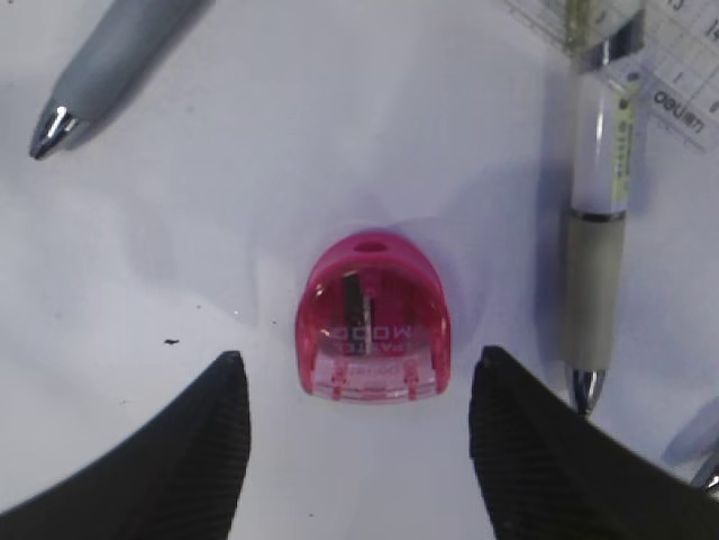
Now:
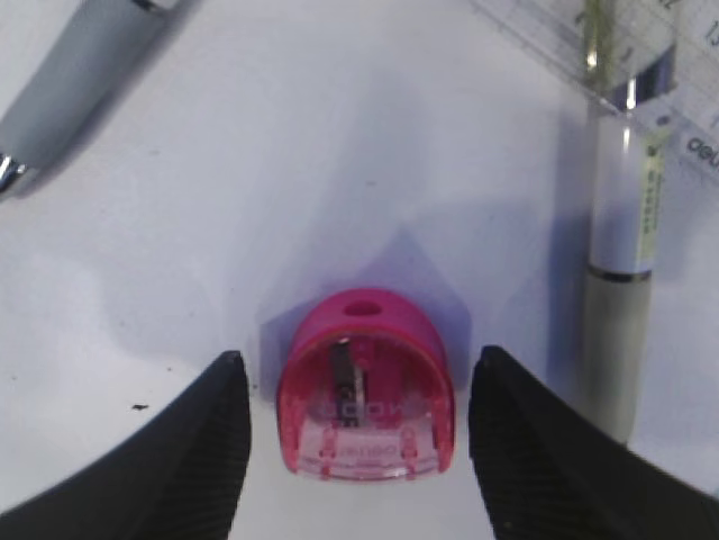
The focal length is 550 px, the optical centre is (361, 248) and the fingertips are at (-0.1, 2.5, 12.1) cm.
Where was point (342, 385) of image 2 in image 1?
[351, 314]
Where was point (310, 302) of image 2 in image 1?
[324, 245]
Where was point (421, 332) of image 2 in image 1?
[422, 266]
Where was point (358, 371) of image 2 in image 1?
[366, 299]
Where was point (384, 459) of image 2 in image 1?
[389, 383]
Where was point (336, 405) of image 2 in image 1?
[347, 329]
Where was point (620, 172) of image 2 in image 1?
[597, 124]
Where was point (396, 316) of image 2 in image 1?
[400, 252]
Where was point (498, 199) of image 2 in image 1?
[491, 149]
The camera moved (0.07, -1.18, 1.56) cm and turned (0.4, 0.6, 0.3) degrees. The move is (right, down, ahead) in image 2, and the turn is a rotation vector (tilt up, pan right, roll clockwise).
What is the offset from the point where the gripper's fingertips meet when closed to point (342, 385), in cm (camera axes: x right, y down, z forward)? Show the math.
In image 1: (351, 314)
Lens distortion: small
Without the rotation = (351, 314) rotated by (-0.4, -0.6, -0.3) degrees = (346, 318)
Disparity in y = 318 − 385 = -67 px
Pixels from centre = 318 − 248 = 70 px
Depth = (focal length × move down − pixels from centre × move ahead) ÷ disparity = (550 × (-1.18) − 70 × 1.56) ÷ (-67) = (-649 − 109.2) ÷ (-67) = -758.2 ÷ (-67) = 11.3 cm
Right of the camera = (x − centre x) × depth ÷ focal length = (342 − 361) × 11.3 ÷ 550 = -0.4 cm
Down from the camera = (y − centre y) × depth ÷ focal length = (385 − 248) × 11.3 ÷ 550 = 2.8 cm
From the fingertips = (right, down, depth) − fingertips = (-0.4, 2.8, 11.3) − (-0.1, 2.5, 12.1) = (-0.3, 0.3, -0.8) cm
Between the fingers? yes
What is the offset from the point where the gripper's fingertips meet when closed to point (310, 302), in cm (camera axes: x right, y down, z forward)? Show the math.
In image 1: (324, 245)
Lens distortion: small
Without the rotation = (324, 245) rotated by (-0.4, -0.6, -0.3) degrees = (318, 249)
Disparity in y = 249 − 302 = -53 px
Pixels from centre = 249 − 248 = 1 px
Depth = (focal length × move down − pixels from centre × move ahead) ÷ disparity = (550 × (-1.18) − 1 × 1.56) ÷ (-53) = (-649 − 1.56) ÷ (-53) = -650.56 ÷ (-53) = 12.3 cm
Right of the camera = (x − centre x) × depth ÷ focal length = (310 − 361) × 12.3 ÷ 550 = -1.1 cm
Down from the camera = (y − centre y) × depth ÷ focal length = (302 − 248) × 12.3 ÷ 550 = 1.2 cm
From the fingertips = (right, down, depth) − fingertips = (-1.1, 1.2, 12.3) − (-0.1, 2.5, 12.1) = (-1.0, -1.3, 0.2) cm
Between the fingers? maybe
